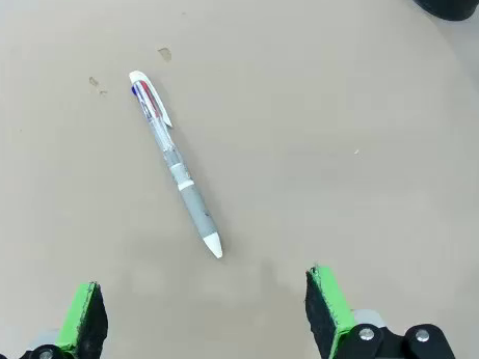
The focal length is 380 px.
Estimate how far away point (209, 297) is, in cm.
24.3
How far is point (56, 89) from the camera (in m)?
0.278
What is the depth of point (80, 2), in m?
0.283
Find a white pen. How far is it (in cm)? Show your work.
Pixel: (176, 164)
Edges: (135, 71), (220, 257)
Size in the image = √((220 - 135)² + (257 - 71)²) = 205 px
Real size ≈ 14.2 cm
Depth = focal length × real size / size in the image = 380 × 14.2 / 205 = 26.3 cm
